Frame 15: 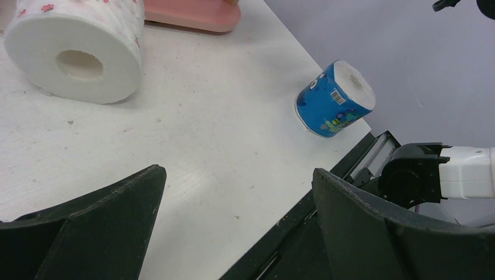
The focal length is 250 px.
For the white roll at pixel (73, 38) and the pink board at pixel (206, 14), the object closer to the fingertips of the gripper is the white roll.
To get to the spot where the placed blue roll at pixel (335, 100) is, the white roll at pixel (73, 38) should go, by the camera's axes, 299 millimetres to the right, 20 millimetres down and 203 millimetres forward.
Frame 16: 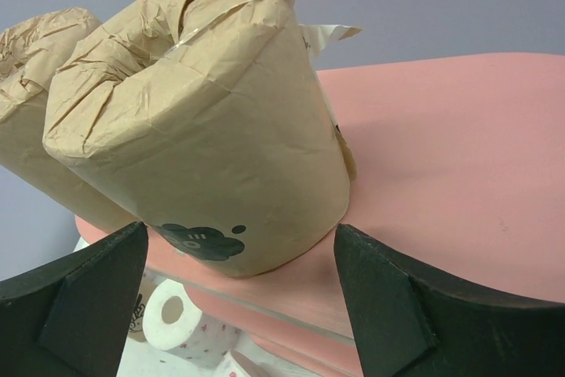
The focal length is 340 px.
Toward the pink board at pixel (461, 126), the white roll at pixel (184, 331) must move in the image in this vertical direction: up.
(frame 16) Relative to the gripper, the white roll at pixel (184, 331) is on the left.
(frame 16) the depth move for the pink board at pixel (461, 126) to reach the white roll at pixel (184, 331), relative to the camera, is farther
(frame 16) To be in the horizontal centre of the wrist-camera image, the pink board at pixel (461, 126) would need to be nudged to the left.
